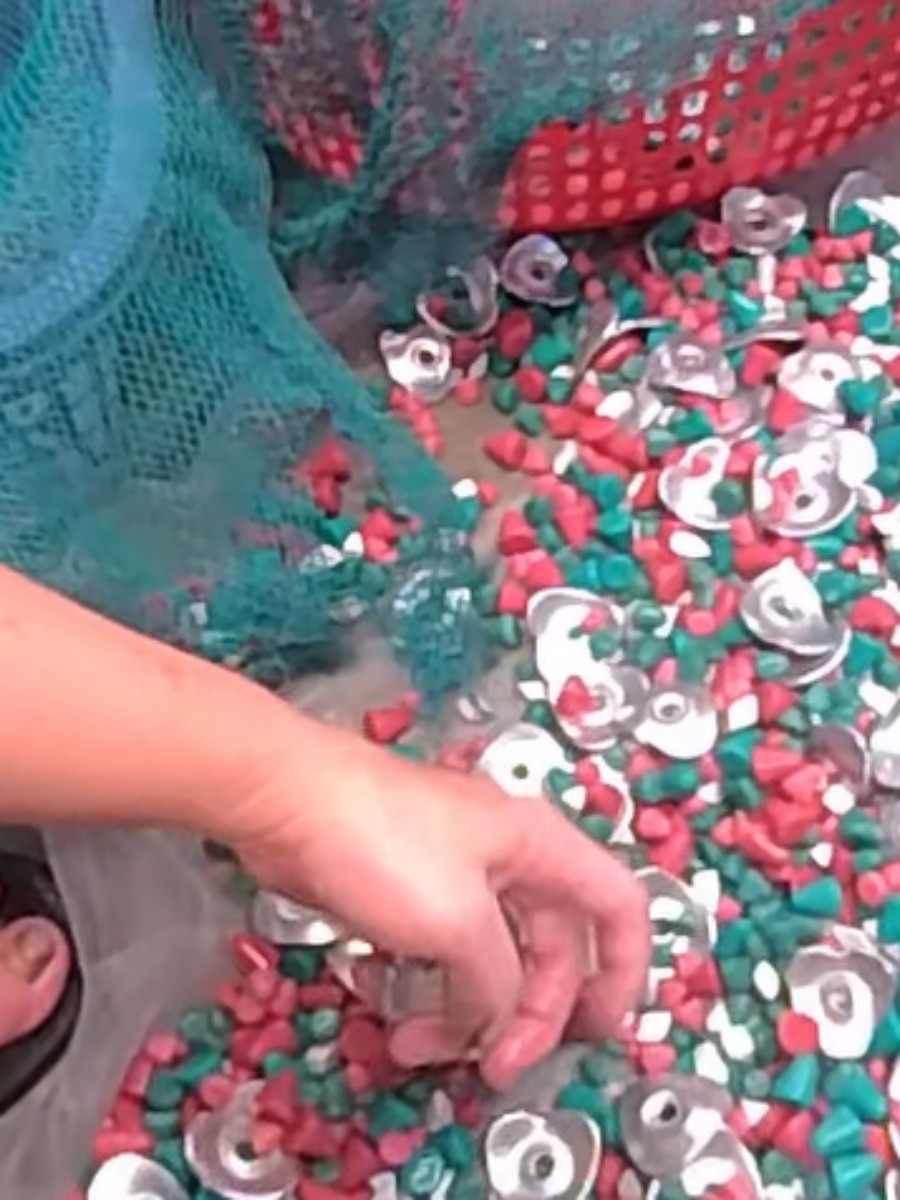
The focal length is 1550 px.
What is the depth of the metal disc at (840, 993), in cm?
51.5
